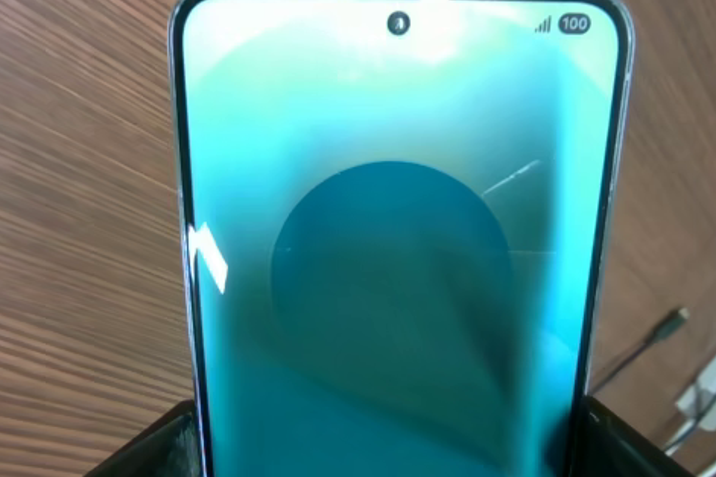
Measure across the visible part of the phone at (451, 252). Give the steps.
True size ~ 7.0 cm
Edge pixels: (184, 252), (602, 252)
Apparent size = 602 - 184 = 418 px
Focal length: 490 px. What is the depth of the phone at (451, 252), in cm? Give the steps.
Distance from the camera = focal length * true size / apparent size = 490 * 7.0 / 418 = 8.2 cm
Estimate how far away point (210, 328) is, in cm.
8.3
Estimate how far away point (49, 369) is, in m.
0.201
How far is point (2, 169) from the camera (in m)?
0.164
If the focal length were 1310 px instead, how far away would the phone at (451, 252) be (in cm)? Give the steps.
Distance from the camera = focal length * true size / apparent size = 1310 * 7.0 / 418 = 21.9 cm
